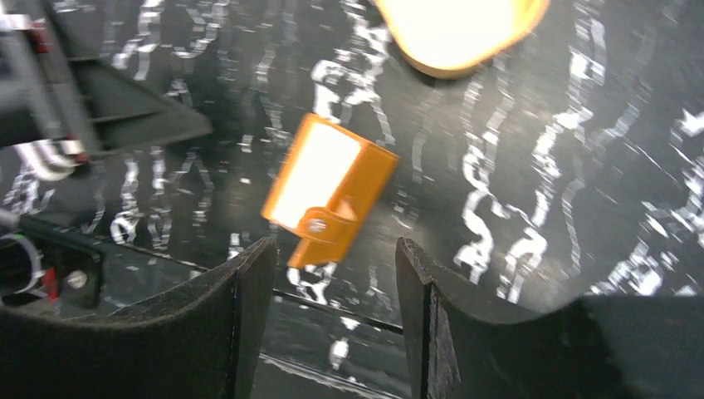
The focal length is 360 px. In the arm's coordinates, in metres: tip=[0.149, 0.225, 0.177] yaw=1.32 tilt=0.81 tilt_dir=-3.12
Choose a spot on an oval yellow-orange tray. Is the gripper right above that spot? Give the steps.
Oval yellow-orange tray: at (451, 33)
Going straight down, the gripper lands at: (393, 205)
Error right in the image ≈ 0.046 m
Error up in the image ≈ 0.136 m
Image right, in the arm's axes = (cos(yaw), sin(yaw)) = (cos(1.32), sin(1.32)) = (0.248, 0.969)
Image up, in the arm's axes = (-sin(yaw), cos(yaw)) = (-0.969, 0.248)
Move = error right * image right + error up * image up = 0.046 * (0.248, 0.969) + 0.136 * (-0.969, 0.248) = (-0.120, 0.078) m
Goal = tip + move = (0.149, 0.225) + (-0.120, 0.078) = (0.029, 0.303) m
Length of the move = sqrt((-0.120)^2 + 0.078^2) = 0.143 m
Lined up (within 0.02 m)? 0.143 >= 0.02, so no
